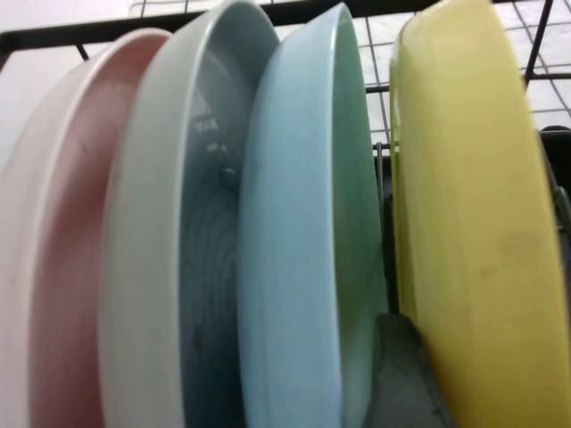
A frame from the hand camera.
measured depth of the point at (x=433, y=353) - 93 mm
